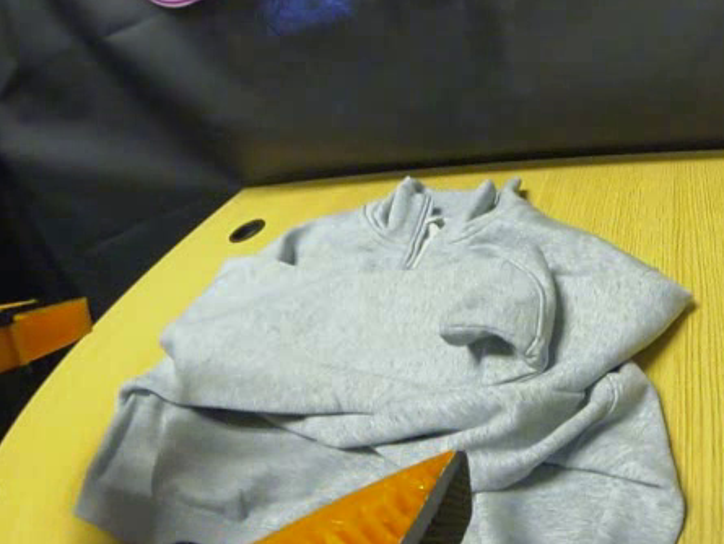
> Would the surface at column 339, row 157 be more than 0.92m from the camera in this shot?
no
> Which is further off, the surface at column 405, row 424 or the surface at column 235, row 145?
the surface at column 235, row 145
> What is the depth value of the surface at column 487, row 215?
approx. 0.480m
